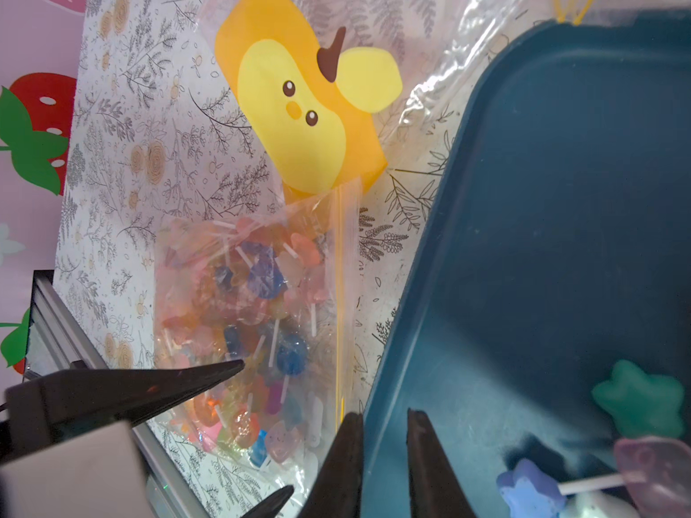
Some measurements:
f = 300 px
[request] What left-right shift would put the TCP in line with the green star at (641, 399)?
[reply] Should be 8.5 cm right.
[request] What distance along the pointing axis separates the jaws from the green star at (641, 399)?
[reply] 0.7 cm forward.
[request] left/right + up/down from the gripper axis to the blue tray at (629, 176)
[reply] Move the gripper 8.9 cm right and 6.5 cm up.
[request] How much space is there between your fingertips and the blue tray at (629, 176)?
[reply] It's 12.0 cm.
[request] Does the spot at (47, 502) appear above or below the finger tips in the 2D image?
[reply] The spot at (47, 502) appears below the finger tips in the 2D image.
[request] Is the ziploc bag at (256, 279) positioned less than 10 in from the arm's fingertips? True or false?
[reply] true
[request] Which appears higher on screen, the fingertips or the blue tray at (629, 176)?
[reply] The blue tray at (629, 176) is higher in the picture.
